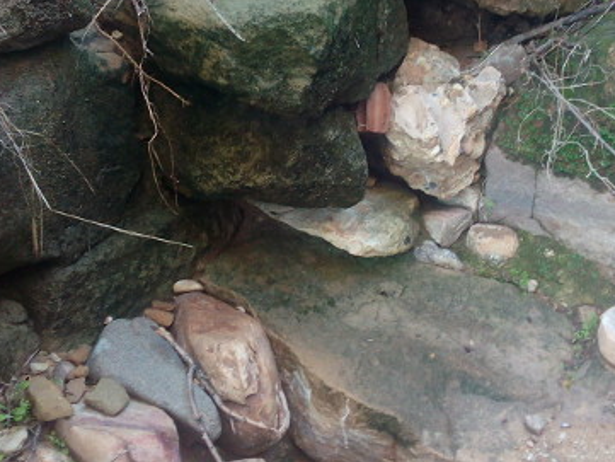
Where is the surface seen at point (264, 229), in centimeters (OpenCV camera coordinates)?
(-16, -1, 367)

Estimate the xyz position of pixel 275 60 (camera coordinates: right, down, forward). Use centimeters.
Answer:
(-10, -53, 289)

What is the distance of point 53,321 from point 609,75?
2.18m

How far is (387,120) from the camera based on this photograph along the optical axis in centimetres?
349

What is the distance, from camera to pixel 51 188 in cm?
307

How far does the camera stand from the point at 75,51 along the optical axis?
306cm

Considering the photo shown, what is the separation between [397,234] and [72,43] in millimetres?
1344

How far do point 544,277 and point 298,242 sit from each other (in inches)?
36.0

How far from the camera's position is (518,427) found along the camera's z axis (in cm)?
326

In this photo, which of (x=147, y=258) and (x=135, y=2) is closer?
(x=135, y=2)

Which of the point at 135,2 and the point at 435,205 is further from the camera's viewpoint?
the point at 435,205

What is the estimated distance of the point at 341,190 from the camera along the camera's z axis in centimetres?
333

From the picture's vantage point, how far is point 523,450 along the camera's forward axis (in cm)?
322

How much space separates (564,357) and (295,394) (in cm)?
96

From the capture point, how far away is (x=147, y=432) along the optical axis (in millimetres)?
3047

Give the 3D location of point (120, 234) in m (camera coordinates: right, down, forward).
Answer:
(-0.66, 0.01, 3.37)

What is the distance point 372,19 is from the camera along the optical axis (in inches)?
125

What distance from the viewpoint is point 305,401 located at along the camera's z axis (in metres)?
3.44

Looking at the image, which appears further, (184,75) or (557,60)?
(557,60)

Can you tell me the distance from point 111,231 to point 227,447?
85cm

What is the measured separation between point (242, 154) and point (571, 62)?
1.36 meters
